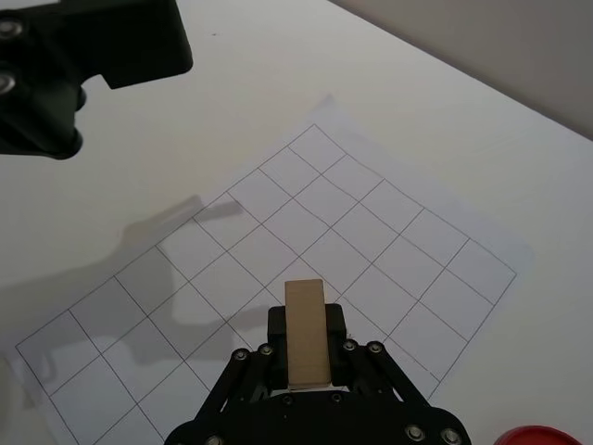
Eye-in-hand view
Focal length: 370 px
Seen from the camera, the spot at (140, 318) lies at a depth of 24.2 cm.
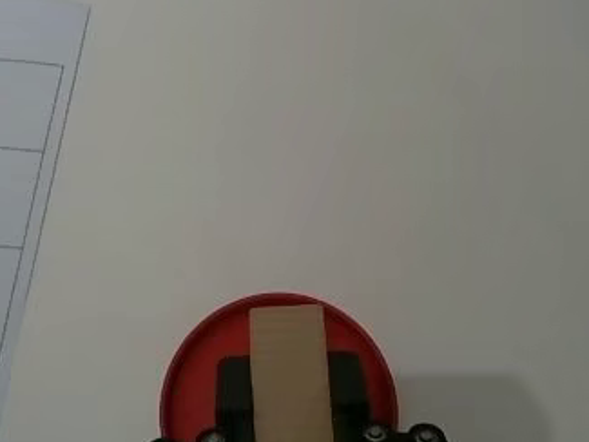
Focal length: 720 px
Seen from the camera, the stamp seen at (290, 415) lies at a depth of 16.5 cm.
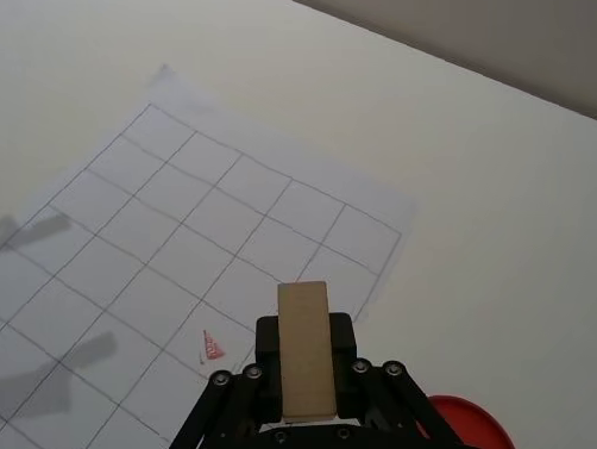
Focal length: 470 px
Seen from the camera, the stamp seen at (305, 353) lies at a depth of 15.8 cm.
